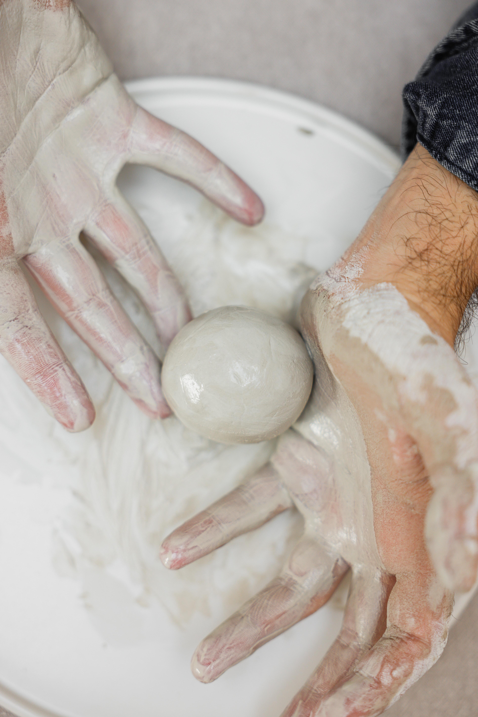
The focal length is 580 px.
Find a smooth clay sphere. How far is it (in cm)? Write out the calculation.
Location: (237, 375)
Opposite edges: (163, 371), (312, 379)
Size in pixels = √((312 - 163)² + (379 - 371)²) = 149 px
Physical size ≈ 5.9 cm
Depth = focal length · physical size / size in pixels = 580 · 5.9 / 149 = 23.0 cm
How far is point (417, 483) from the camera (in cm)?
20.2
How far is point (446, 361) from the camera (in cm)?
18.7
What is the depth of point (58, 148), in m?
0.246
